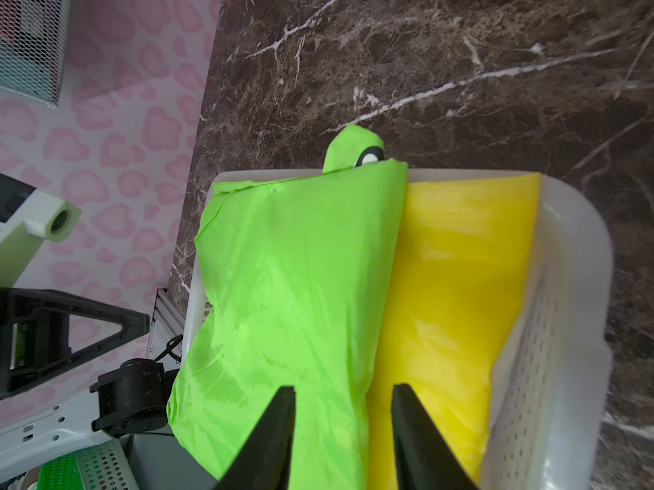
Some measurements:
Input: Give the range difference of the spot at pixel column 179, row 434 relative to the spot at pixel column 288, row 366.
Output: 3.1 inches
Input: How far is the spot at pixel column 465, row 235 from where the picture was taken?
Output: 5.0 inches
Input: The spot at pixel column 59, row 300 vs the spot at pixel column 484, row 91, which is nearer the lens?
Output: the spot at pixel column 59, row 300
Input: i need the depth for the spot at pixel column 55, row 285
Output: 22.8 inches
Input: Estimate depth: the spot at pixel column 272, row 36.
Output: 18.1 inches
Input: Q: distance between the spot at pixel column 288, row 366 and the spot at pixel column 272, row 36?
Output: 19.4 inches
